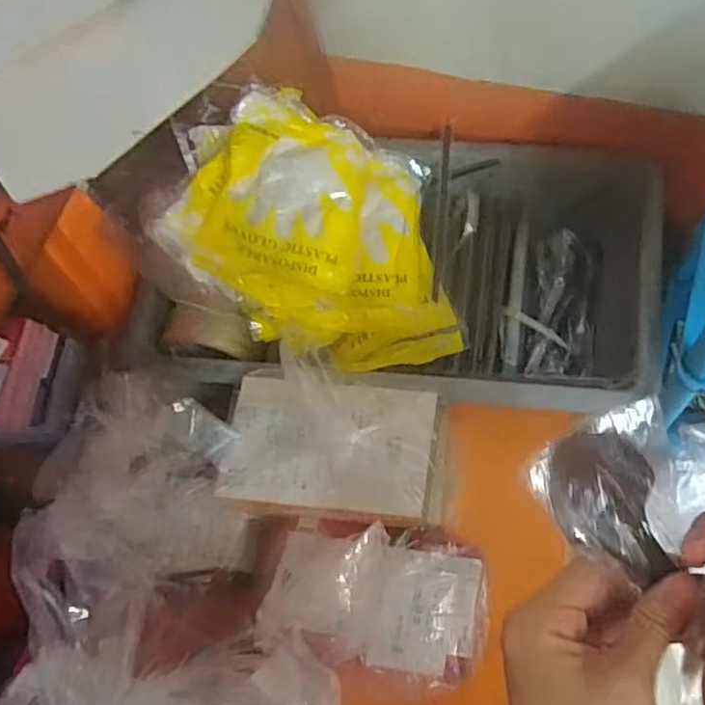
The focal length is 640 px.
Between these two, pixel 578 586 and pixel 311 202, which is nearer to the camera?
pixel 578 586

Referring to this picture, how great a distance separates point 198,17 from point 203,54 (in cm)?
2.1

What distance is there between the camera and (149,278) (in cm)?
64.9

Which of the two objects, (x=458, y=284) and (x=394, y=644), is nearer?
(x=394, y=644)

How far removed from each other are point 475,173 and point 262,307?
0.262m

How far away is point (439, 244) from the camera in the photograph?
2.136 ft

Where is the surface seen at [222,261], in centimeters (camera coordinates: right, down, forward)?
(-10.7, -7.8, 60.3)

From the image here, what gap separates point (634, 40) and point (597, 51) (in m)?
0.032

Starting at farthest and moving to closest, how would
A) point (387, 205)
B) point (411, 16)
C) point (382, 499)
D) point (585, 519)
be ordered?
point (387, 205), point (411, 16), point (382, 499), point (585, 519)

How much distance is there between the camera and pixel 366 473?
0.514 m

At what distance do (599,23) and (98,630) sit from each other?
1.945 feet

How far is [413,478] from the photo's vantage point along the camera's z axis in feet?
1.696

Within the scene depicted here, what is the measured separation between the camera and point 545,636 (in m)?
0.264

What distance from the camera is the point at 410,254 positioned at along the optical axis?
0.637 meters

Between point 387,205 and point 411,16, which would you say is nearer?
point 411,16

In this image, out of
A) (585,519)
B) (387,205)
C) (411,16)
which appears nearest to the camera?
(585,519)

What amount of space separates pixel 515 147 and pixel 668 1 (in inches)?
7.89

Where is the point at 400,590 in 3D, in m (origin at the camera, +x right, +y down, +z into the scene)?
(0.044, 0.202, 0.527)

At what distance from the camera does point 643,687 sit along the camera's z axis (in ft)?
0.806

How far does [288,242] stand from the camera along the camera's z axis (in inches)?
24.80

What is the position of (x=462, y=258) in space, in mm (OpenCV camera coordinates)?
(121, -97, 668)

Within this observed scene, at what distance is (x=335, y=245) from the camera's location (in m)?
0.626

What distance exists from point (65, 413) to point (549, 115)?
0.575 metres
